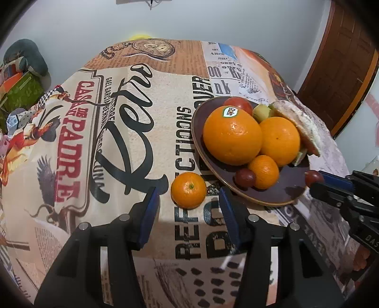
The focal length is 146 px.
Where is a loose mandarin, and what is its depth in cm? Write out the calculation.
Position in the image: (188, 189)
Opposite edges: (170, 190), (206, 190)
Span in pixels = 206 - 170 = 36 px
True span ~ 3.3 cm
Distance = focal length * true span / span in pixels = 146 * 3.3 / 36 = 13.4 cm
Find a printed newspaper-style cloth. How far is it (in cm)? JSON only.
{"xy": [118, 118], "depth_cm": 17.8}
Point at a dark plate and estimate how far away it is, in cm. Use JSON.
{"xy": [279, 191], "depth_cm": 14.9}
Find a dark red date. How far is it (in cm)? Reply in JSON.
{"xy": [245, 177], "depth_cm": 12.9}
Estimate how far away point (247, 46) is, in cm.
106.0
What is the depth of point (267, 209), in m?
0.142
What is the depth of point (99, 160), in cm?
14.2
